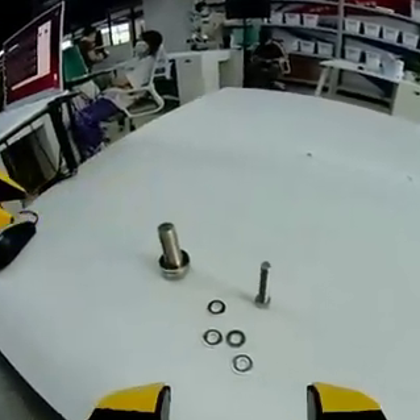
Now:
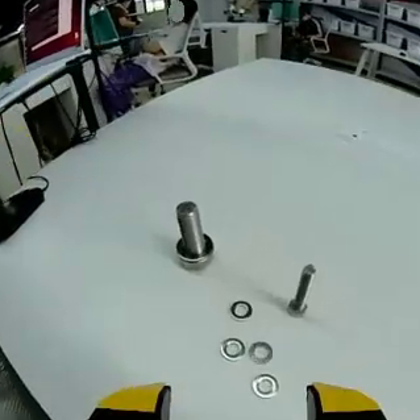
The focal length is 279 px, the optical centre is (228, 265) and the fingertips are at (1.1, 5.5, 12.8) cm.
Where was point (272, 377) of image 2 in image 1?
[247, 357]
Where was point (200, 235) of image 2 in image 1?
[178, 250]
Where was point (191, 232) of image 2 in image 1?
[171, 248]
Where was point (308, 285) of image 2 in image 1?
[267, 278]
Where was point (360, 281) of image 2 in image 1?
[318, 275]
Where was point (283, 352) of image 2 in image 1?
[255, 337]
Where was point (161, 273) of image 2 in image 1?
[145, 285]
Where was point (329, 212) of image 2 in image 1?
[289, 222]
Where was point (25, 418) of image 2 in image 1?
[29, 419]
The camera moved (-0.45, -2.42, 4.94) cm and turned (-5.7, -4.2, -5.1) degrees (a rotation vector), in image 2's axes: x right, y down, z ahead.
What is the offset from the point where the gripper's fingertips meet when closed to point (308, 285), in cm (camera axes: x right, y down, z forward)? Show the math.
Match in image 1: (267, 278)
Lens distortion: small
Corrected for the turn = (267, 278) rotated by (5.7, 4.2, 5.1) degrees = (288, 255)
Disparity in y = 255 - 285 = -30 px
Pixels from centre = 255 - 265 = -10 px
Depth = (focal length * move down - pixels from centre * move ahead) / disparity = (279 * (-2.42) - (-10) * 4.94) / (-30) = (-675.18 - (-49.4)) / (-30) = -625.78 / (-30) = 20.9 cm
Right of the camera ≈ 6.2 cm
Down from the camera ≈ 1.5 cm
From the fingertips = (right, down, depth) - fingertips = (6.2, 1.5, 20.9) - (1.1, 5.5, 12.8) = (5.1, -4.0, 8.1) cm
Is that point where the fingertips would close? no
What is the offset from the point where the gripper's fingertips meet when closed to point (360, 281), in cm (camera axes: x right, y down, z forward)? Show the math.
Match in image 1: (318, 275)
Lens distortion: noticeable, but triangulation still works here
Corrected for the turn = (318, 275) rotated by (5.7, 4.2, 5.1) degrees = (341, 256)
Disparity in y = 256 - 281 = -25 px
Pixels from centre = 256 - 265 = -9 px
Depth = (focal length * move down - pixels from centre * move ahead) / disparity = (279 * (-2.42) - (-9) * 4.94) / (-25) = (-675.18 - (-44.46)) / (-25) = -630.72 / (-25) = 25.2 cm
Right of the camera ≈ 12.9 cm
Down from the camera ≈ 1.6 cm
From the fingertips = (right, down, depth) - fingertips = (12.9, 1.6, 25.2) - (1.1, 5.5, 12.8) = (11.8, -3.9, 12.4) cm
Is that point where the fingertips would close? no
